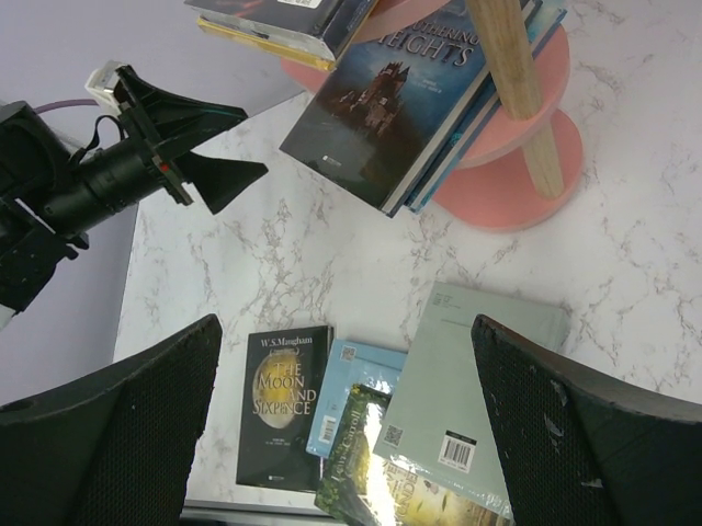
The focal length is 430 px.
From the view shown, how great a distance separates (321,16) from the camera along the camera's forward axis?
0.688 ft

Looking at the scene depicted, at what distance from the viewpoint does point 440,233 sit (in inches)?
22.93

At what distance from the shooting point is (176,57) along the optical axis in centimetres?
76.4

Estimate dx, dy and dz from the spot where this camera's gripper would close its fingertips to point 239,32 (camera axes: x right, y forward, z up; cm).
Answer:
(-7.0, 13.1, 17.3)

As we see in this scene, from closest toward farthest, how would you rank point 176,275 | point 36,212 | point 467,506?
point 36,212 → point 467,506 → point 176,275

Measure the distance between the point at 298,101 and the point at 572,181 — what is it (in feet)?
1.745

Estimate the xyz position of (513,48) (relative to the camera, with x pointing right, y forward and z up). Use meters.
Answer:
(0.112, 0.288, 0.146)

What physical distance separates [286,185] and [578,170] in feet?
1.531

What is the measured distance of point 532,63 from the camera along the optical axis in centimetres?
30.7

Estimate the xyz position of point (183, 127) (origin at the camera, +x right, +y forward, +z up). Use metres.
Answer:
(-0.147, 0.380, 0.121)

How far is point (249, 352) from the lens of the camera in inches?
26.35

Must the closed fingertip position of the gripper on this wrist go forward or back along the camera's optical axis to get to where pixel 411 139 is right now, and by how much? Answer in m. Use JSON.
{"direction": "forward", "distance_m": 0.203}

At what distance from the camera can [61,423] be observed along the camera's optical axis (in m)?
0.068

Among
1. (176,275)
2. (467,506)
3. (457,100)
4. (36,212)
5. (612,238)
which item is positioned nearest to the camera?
(457,100)

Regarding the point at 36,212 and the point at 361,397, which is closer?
the point at 36,212

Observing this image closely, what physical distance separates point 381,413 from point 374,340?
0.106 meters

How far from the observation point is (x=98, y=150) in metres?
0.403

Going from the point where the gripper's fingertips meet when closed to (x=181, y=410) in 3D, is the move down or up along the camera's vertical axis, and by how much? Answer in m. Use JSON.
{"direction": "down", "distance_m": 0.018}

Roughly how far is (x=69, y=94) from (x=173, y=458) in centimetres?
96.1

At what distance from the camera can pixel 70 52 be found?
0.743 m

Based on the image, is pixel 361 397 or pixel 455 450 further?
pixel 361 397

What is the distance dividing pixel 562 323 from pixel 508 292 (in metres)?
0.073

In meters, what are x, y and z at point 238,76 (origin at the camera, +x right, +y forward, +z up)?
(-0.209, 0.810, 0.357)

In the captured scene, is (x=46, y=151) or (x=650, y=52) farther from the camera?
(x=650, y=52)

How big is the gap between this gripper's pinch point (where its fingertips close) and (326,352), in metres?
0.460

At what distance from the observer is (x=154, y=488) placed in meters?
0.098

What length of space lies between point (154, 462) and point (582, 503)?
9.0 cm
